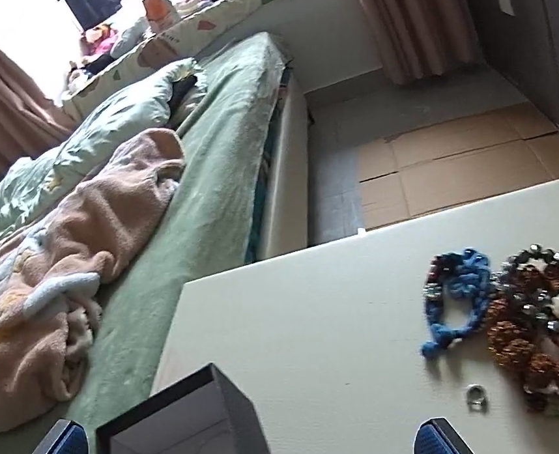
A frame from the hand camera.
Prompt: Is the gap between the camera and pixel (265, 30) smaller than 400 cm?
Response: Yes

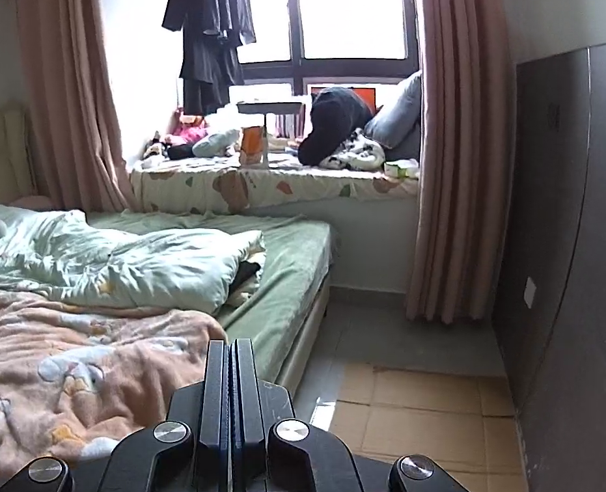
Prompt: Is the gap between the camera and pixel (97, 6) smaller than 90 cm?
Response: No

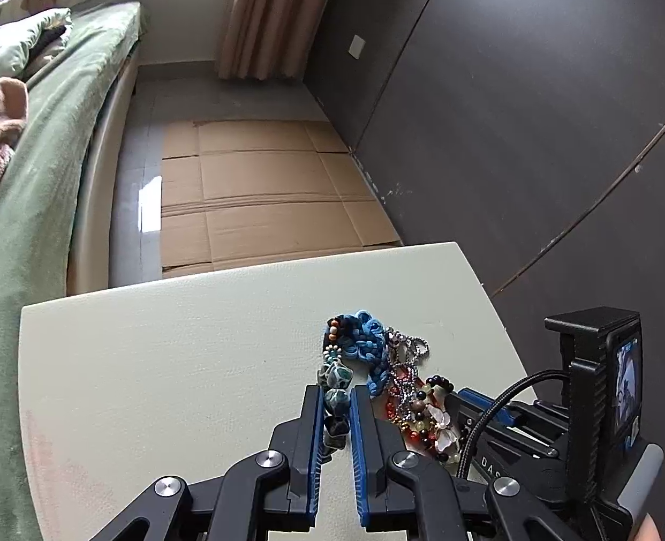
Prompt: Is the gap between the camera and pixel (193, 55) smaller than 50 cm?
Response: No

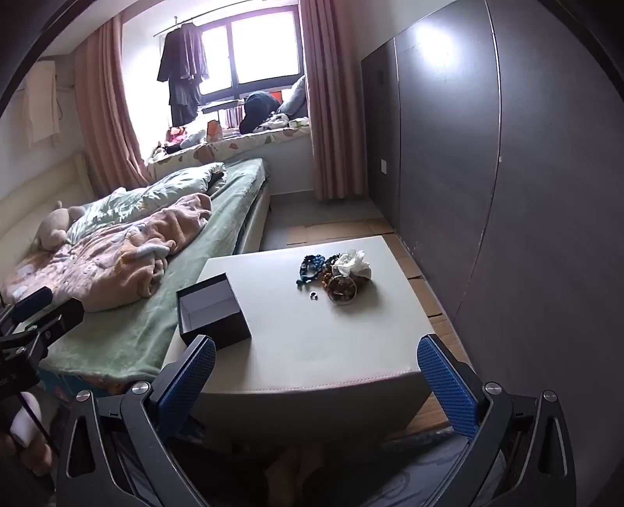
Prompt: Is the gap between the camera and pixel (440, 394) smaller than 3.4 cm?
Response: No

